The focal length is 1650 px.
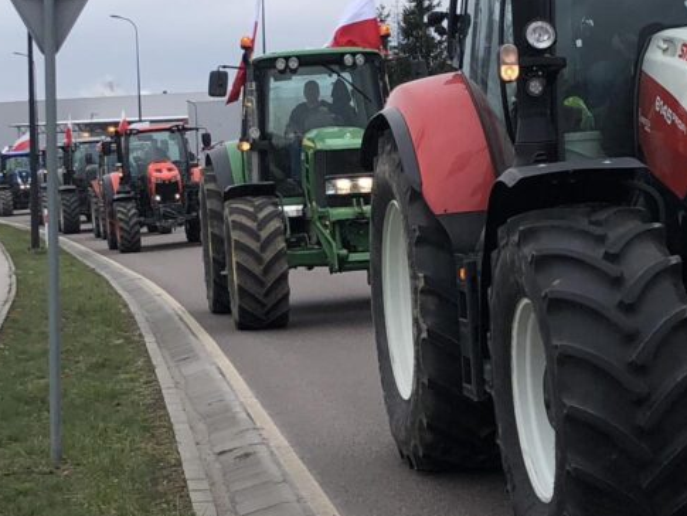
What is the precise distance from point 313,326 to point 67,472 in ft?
24.2

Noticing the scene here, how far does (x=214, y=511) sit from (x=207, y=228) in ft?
33.7

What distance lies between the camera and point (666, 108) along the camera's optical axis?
237 inches

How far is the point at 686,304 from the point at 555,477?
0.74 m

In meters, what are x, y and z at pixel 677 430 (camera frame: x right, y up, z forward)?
(1.04, -0.53, 5.18)

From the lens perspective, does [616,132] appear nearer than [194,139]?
Yes

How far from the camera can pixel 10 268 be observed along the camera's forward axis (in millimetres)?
28325

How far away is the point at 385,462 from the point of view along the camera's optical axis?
850 cm

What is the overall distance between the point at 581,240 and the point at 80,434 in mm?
4910

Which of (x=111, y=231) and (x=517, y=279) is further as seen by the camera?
(x=111, y=231)

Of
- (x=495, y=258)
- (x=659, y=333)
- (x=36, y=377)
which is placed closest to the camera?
(x=659, y=333)

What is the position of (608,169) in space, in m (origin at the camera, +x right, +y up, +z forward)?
(0.90, 0.30, 5.58)

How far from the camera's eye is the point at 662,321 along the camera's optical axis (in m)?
5.17

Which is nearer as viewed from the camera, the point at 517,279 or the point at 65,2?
the point at 517,279

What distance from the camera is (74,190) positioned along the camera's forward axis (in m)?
42.3

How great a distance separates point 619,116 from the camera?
6.41 meters

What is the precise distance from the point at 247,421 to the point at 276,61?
783 centimetres

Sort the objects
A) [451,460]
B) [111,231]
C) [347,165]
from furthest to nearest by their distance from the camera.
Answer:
[111,231] > [347,165] > [451,460]

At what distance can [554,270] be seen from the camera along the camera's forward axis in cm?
539

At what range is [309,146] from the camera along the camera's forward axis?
53.0 feet

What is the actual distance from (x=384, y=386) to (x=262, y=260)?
6.88 metres

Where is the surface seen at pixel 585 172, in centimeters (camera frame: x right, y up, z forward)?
(82, 29, 562)

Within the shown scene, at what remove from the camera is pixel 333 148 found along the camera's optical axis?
15934 millimetres
